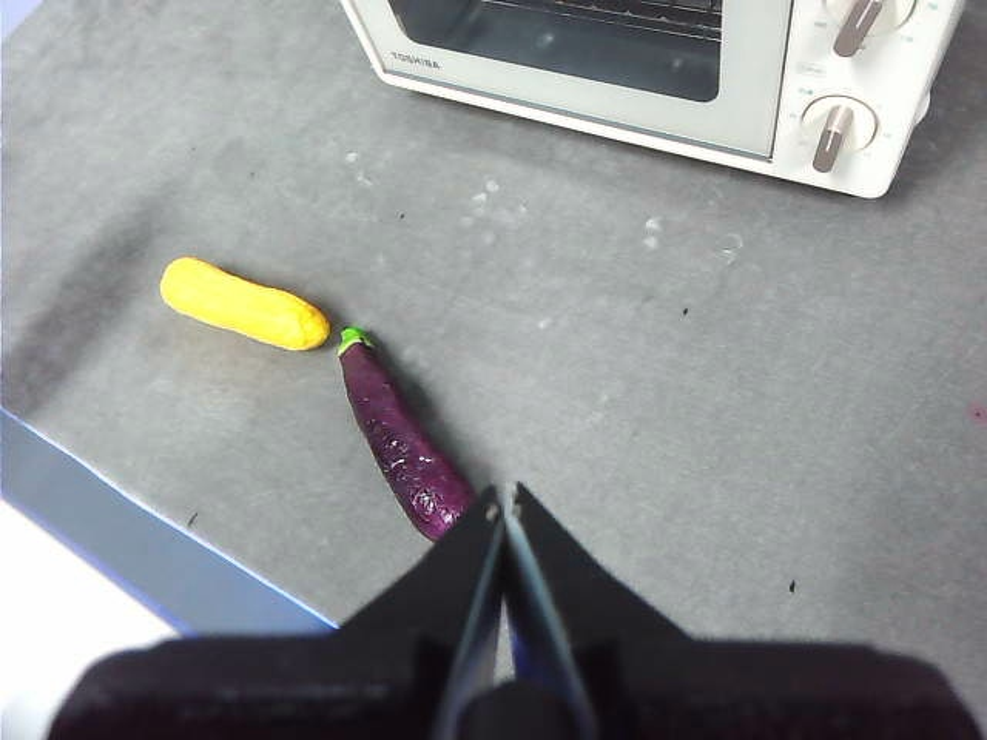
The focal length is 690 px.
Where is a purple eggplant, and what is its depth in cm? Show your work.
Pixel: (398, 440)
Edges: (370, 450), (415, 418)
Apparent size = √((415 - 370)² + (450 - 418)²) = 55 px
Actual size ≈ 3.1 cm
Depth = focal length × actual size / apparent size = 690 × 3.1 / 55 = 38.9 cm
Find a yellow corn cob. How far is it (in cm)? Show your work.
Pixel: (244, 302)
Edges: (236, 332), (254, 283)
Apparent size = √((254 - 236)² + (332 - 283)²) = 52 px
Actual size ≈ 3.5 cm
Depth = focal length × actual size / apparent size = 690 × 3.5 / 52 = 46.4 cm
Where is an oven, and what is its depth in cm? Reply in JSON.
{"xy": [764, 100], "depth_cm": 37.5}
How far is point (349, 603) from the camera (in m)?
0.391
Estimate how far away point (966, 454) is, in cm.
35.3
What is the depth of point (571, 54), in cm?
49.0
